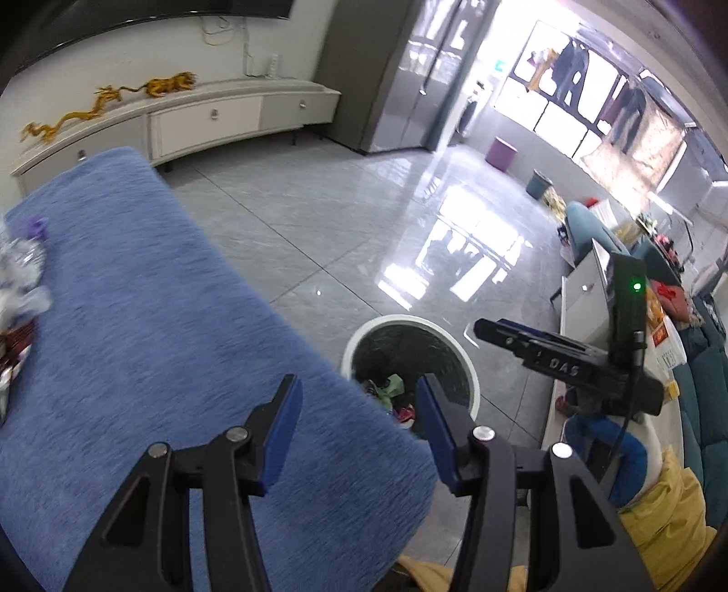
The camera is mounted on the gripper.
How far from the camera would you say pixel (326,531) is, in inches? I'd estimate 4.5 inches.
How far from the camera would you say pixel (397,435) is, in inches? I'd estimate 6.5 inches.
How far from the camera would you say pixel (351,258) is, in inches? I'd estimate 38.6 inches.
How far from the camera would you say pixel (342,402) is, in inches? I'd estimate 6.6 inches.
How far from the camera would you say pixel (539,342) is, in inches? I'd estimate 6.7 inches.
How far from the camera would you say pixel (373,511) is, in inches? I'd estimate 5.1 inches.
